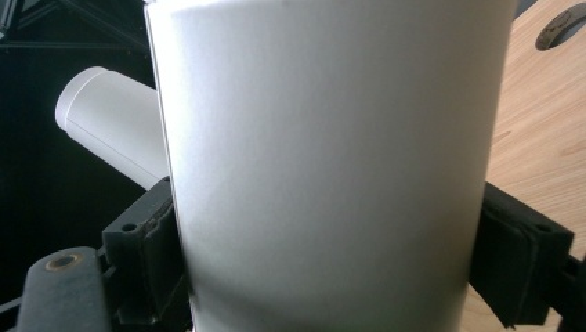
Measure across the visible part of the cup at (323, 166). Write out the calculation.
True size ≈ 6.6 cm
Edges: (170, 166), (485, 166)
Apparent size = 485 - 170 = 315 px
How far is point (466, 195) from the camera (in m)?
0.061
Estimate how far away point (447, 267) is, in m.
0.064
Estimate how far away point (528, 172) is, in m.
0.248
